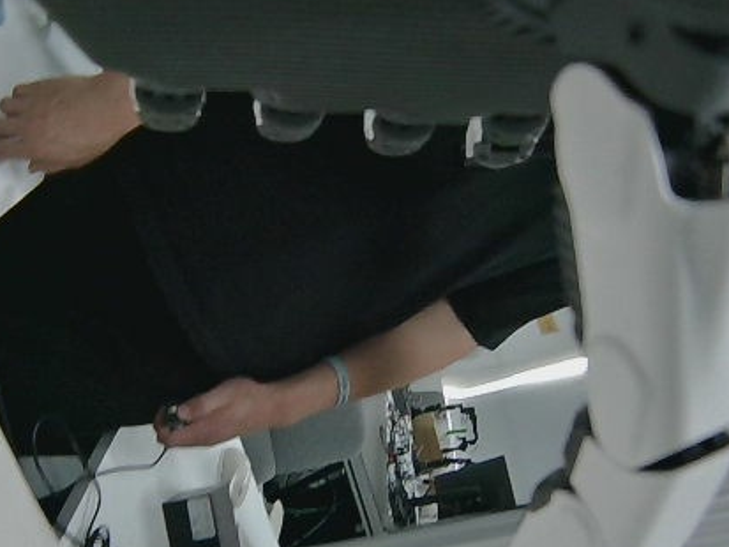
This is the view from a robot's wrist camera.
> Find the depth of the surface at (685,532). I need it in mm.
About 311 millimeters from the camera.
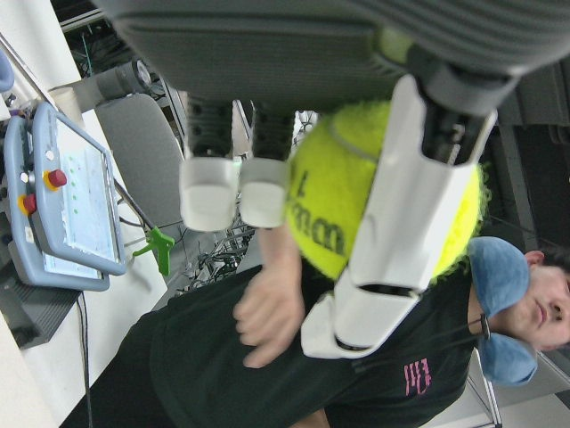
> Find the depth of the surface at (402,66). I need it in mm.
About 76 millimeters from the camera.
